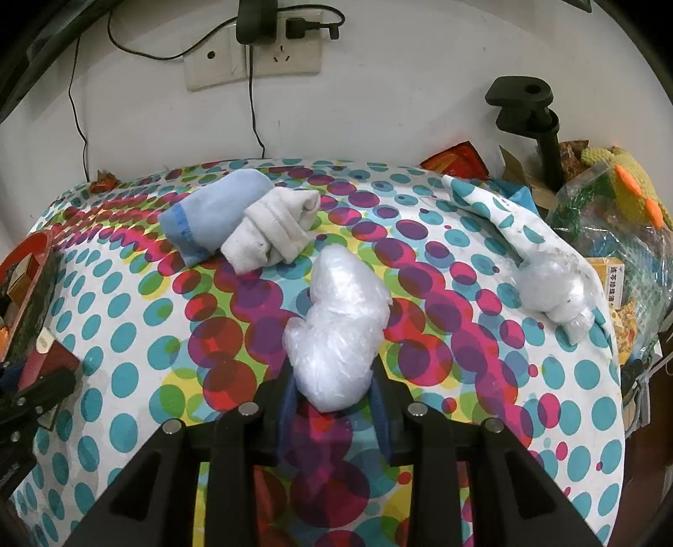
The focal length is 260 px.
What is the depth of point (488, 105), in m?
0.211
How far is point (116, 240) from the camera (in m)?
0.202
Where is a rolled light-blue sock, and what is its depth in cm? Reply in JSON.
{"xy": [210, 216], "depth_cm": 16.1}
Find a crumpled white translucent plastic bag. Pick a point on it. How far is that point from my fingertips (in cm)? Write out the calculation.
Where the fingertips would meet: at (333, 362), depth ≈ 12.9 cm
Crumpled white translucent plastic bag: at (340, 332), depth ≈ 10.2 cm
Forward = object depth - fingertip depth = 10.2 - 12.9 = -2.7 cm
Right of the fingertips ≈ 0.3 cm
Down from the fingertips ≈ -2.0 cm
Straight-line distance = √(forward² + right² + down²) = √((-2.7)² + 0.3² + (-2.0)²) = 3.4 cm
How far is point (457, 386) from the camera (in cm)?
12.0
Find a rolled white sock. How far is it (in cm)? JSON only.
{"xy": [274, 234], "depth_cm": 15.0}
